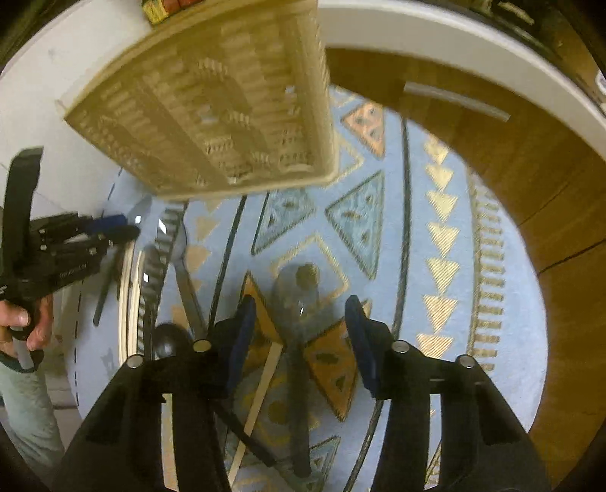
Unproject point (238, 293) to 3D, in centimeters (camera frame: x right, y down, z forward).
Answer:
(-4.9, 3.6, 17.2)

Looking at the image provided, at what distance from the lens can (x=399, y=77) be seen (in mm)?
177

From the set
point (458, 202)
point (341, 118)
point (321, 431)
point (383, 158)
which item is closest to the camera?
point (321, 431)

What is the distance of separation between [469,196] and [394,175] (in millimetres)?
72

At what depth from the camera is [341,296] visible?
158 mm

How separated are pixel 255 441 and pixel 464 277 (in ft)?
0.671

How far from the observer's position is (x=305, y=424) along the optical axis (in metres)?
0.132

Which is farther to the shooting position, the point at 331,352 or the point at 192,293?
the point at 192,293

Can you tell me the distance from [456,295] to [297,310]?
11.8cm

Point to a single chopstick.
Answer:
(261, 394)

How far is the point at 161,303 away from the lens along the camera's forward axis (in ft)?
0.598

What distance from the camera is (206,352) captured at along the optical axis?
0.072m

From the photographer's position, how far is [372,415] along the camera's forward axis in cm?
12.6

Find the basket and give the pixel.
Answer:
(212, 113)

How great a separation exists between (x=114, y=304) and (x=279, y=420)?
8.40 inches

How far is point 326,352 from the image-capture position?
0.485 ft

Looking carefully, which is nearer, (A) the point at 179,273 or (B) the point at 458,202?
(B) the point at 458,202

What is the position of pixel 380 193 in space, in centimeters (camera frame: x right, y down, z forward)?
(6.3, -4.3, 17.6)

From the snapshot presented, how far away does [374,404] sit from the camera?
12.9 cm
